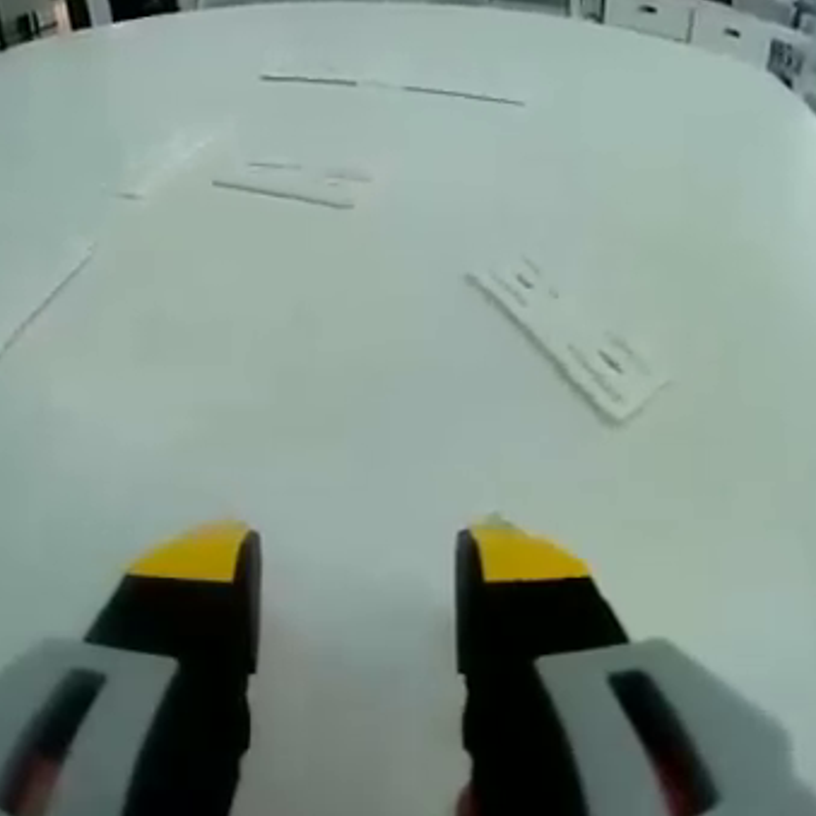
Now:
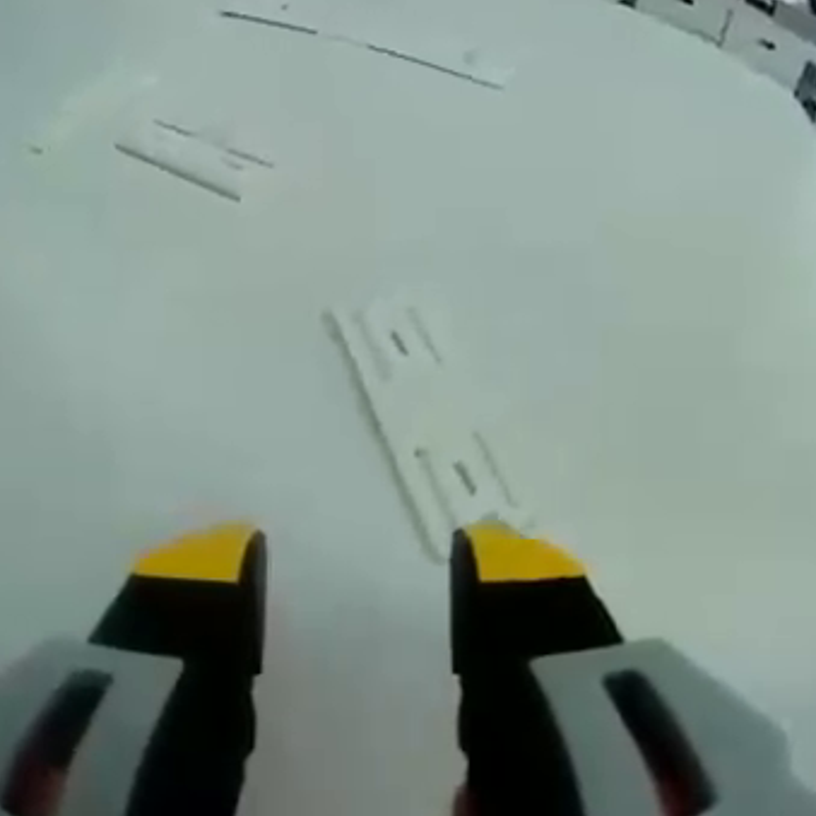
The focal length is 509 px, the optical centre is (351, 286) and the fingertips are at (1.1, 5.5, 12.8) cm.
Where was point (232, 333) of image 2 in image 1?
[387, 301]
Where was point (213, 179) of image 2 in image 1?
[320, 196]
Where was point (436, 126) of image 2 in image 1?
[487, 138]
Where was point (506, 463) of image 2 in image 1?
[638, 387]
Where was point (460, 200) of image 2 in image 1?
[529, 187]
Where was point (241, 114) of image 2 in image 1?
[322, 148]
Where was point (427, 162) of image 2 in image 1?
[491, 164]
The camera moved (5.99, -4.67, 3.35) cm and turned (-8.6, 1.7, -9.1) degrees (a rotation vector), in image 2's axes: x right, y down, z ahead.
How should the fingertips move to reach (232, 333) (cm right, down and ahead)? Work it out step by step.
Match in image 1: (387, 301)
Lens distortion: small
Without the rotation = (387, 301) rotated by (8.6, -1.7, 9.1) degrees = (375, 229)
Parallax in x = 375 - 232 = 143 px
Pixels from centre = 375 - 351 = 24 px
Depth = (focal length * move right - pixels from centre * move ahead) / parallax = (509 * 5.99 - 24 * 3.35) / 143 = (3048.91 - 80.4) / 143 = 2968.51 / 143 = 20.8 cm
Right of the camera ~ -5.0 cm
Down from the camera ~ 2.0 cm
Offset = (right, down, depth) - fingertips = (-5.0, 2.0, 20.8) - (1.1, 5.5, 12.8) = (-6.1, -3.5, 8.0) cm
Is that point where the fingertips would close? no
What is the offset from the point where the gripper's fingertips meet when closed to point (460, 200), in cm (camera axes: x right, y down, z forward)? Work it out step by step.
Match in image 1: (529, 187)
Lens distortion: too large to triangulate
Estimated depth ~ 27.1 cm
Right of the camera ~ 6.0 cm
Down from the camera ~ -4.7 cm
Offset = (right, down, depth) - fingertips = (6.0, -4.7, 27.1) - (1.1, 5.5, 12.8) = (4.9, -10.2, 14.3) cm
Is that point where the fingertips would close? no
